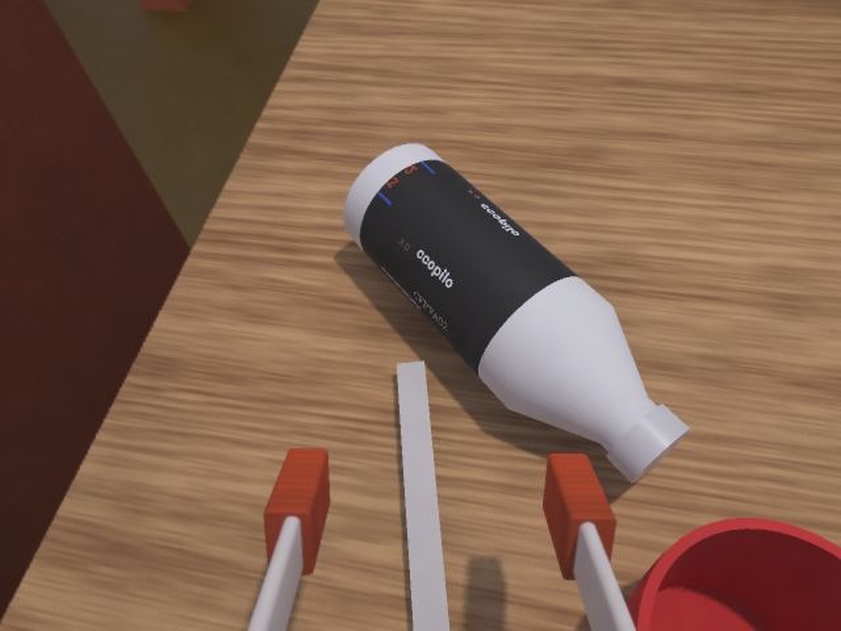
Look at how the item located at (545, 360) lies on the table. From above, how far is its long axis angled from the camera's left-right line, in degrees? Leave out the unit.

53

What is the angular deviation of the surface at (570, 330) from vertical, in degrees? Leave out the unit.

64

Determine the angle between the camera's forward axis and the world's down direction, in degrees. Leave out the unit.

33

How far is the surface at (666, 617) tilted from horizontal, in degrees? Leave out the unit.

0

